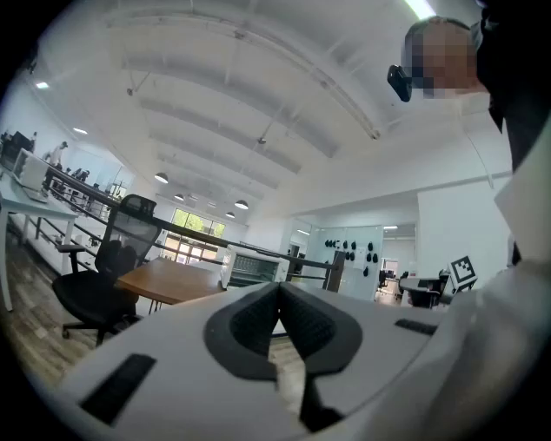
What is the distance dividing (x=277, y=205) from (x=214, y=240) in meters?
3.76

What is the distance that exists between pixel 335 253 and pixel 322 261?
8.719 ft

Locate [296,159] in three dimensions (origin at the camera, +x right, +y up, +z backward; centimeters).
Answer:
(65.1, 188.7, -377.6)

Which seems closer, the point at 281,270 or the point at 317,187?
the point at 281,270

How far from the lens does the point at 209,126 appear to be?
2.95 metres

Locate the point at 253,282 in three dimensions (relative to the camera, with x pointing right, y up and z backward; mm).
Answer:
(-157, -439, -869)

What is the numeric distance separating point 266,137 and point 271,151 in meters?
0.57

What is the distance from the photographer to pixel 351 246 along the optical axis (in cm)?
385.2

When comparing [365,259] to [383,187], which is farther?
[365,259]

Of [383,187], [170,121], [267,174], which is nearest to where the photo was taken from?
[383,187]

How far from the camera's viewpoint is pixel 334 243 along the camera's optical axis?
446.5 centimetres

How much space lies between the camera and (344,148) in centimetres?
270.1

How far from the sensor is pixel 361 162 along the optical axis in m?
2.16

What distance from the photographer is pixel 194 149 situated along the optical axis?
3858 mm

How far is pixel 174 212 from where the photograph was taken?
5.30m

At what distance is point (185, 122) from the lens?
110.53 inches

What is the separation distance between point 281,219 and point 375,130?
12.211ft

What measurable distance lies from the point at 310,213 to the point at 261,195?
129.09 inches

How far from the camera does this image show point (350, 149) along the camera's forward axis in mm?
2507

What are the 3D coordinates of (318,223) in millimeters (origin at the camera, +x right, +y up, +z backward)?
(1723, -124, -5097)

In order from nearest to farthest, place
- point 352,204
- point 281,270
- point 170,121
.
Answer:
1. point 281,270
2. point 352,204
3. point 170,121

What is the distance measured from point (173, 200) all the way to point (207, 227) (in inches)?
81.96

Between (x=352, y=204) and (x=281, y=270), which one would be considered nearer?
(x=281, y=270)
